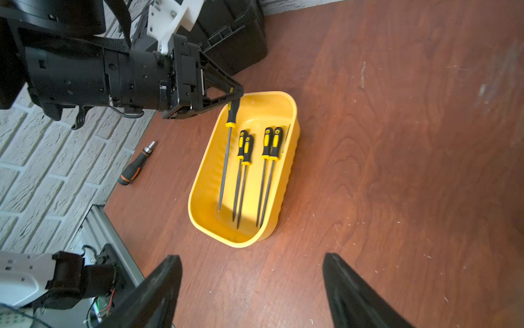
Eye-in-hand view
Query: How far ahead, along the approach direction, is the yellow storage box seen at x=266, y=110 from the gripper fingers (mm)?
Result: Approx. 310 mm.
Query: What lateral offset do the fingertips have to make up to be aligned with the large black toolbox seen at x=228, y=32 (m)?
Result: Left by 0.06 m.
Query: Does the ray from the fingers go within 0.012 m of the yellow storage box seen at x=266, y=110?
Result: No.
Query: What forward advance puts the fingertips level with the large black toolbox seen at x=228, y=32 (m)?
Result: Approx. 0.41 m.
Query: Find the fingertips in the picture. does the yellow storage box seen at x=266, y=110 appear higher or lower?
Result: Higher.
